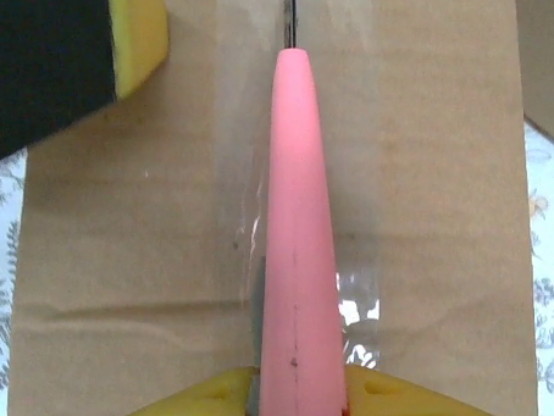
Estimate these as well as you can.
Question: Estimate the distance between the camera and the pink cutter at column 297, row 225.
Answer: Maybe 8.7 centimetres.

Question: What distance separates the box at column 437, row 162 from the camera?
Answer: Estimated at 13.2 centimetres.

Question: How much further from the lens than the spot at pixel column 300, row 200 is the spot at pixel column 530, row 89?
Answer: The spot at pixel column 530, row 89 sits 19.7 centimetres further back.

